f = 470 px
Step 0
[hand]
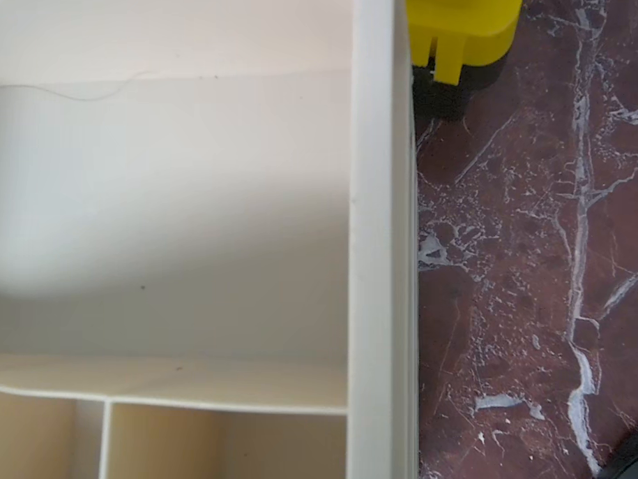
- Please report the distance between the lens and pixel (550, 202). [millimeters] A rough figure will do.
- 346 mm
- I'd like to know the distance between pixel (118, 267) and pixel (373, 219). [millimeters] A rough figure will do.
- 110 mm
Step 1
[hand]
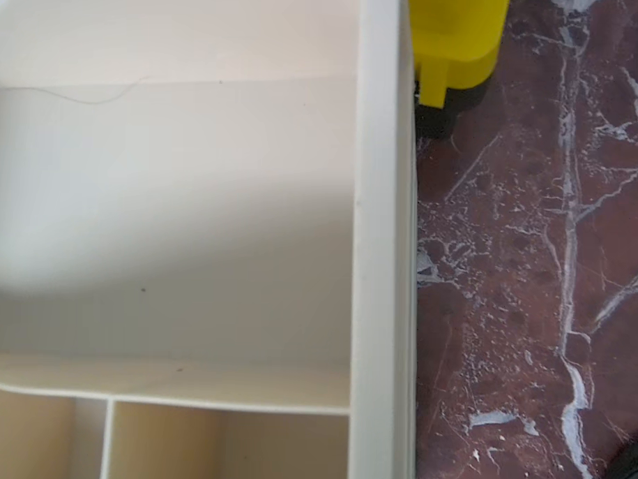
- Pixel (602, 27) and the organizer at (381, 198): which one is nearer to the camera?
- the organizer at (381, 198)
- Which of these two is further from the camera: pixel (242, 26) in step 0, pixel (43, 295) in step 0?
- pixel (43, 295) in step 0
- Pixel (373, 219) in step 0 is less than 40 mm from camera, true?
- no
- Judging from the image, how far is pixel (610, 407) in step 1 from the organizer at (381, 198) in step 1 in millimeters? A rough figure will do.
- 331 mm
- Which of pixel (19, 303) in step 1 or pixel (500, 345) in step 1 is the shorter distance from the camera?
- pixel (19, 303) in step 1
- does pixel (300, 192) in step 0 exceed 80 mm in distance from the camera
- yes
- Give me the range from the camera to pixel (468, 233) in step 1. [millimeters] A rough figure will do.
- 359 mm
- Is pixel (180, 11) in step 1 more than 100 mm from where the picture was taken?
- yes
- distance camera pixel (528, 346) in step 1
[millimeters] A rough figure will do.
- 338 mm
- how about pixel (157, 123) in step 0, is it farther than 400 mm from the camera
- no
